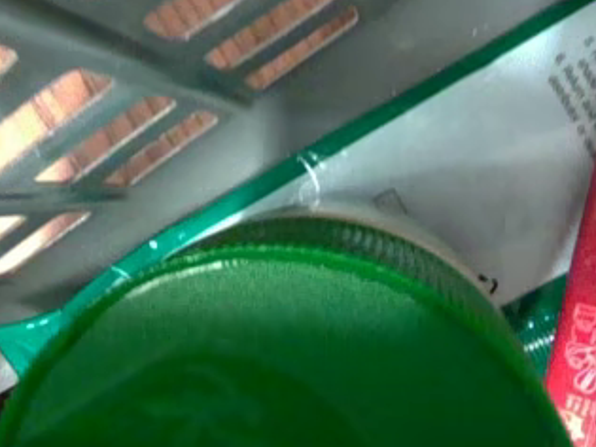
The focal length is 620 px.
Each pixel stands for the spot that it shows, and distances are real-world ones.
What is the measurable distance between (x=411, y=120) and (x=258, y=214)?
43 mm

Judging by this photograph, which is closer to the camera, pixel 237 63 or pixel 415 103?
pixel 237 63

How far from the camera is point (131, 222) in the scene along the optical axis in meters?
0.156

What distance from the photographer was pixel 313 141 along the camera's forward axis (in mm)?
148

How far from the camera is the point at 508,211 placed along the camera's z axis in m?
0.141

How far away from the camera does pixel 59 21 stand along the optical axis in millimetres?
67

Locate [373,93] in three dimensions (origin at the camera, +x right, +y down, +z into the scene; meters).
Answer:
(0.018, -0.031, 0.143)

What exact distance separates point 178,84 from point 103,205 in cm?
5.0

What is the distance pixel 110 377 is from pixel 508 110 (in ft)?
0.354

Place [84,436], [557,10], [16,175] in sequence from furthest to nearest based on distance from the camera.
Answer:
1. [557,10]
2. [16,175]
3. [84,436]

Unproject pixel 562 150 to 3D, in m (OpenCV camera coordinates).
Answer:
(0.060, -0.017, 0.136)

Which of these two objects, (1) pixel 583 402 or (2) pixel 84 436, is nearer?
(2) pixel 84 436

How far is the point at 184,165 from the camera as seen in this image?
0.151 metres

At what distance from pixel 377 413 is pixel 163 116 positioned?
77 mm

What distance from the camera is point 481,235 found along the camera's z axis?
0.468ft

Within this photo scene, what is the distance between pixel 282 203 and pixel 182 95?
4.6 cm

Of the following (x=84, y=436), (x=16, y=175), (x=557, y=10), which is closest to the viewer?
(x=84, y=436)

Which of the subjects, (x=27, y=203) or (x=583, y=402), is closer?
(x=27, y=203)

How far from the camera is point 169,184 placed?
15.3 centimetres

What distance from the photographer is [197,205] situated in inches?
6.10

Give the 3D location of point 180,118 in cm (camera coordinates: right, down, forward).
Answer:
(-2.3, -2.1, 12.3)

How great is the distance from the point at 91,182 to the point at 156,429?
7.6cm

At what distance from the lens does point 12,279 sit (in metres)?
0.156
